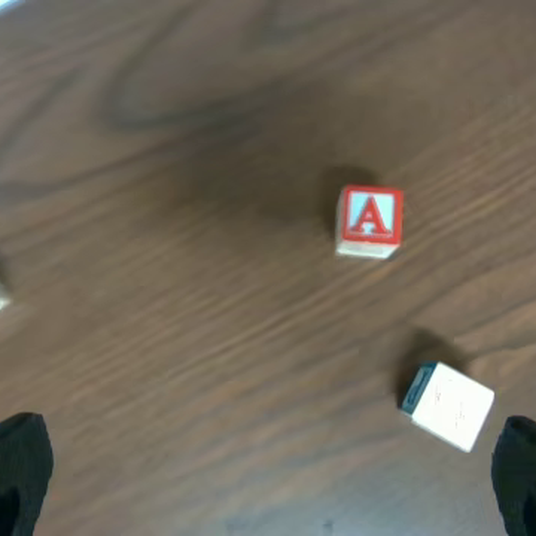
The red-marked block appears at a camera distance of 24.7 centimeters.
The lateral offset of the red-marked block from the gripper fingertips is 5.4 centimeters right.
